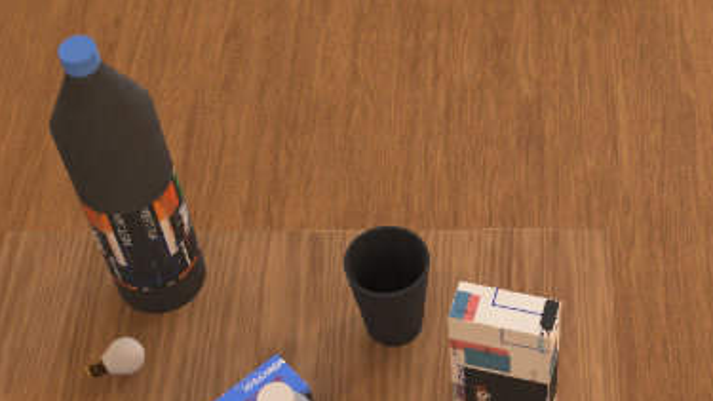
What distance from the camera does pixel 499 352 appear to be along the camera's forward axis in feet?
3.47

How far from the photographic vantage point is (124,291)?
126.3 centimetres

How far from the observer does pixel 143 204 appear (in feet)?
3.79

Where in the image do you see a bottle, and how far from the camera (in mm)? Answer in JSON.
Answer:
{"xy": [126, 181], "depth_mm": 1125}

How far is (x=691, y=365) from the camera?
2.17m

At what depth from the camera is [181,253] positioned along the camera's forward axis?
123.1cm

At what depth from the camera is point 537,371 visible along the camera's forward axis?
1.06m

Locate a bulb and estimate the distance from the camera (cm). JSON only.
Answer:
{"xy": [118, 360], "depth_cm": 121.3}

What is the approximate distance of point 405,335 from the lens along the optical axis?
1.21 m

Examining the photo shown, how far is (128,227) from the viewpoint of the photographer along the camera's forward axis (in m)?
1.17

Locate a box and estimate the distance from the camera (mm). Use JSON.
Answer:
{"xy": [504, 360], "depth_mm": 1064}
